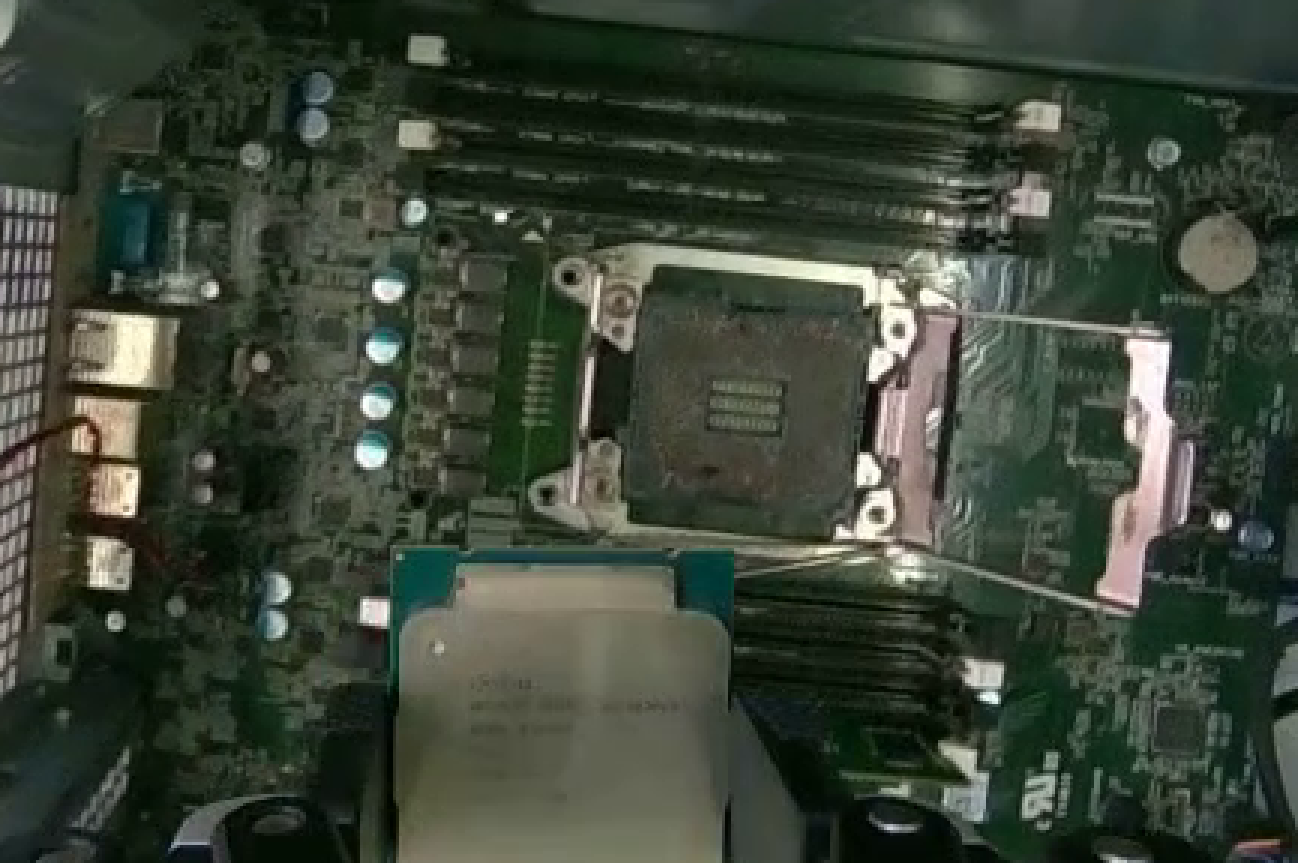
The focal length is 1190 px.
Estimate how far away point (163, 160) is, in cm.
29.9
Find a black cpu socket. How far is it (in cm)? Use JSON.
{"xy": [744, 406], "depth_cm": 29.7}
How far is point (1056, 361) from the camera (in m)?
0.301
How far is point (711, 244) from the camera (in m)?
0.299
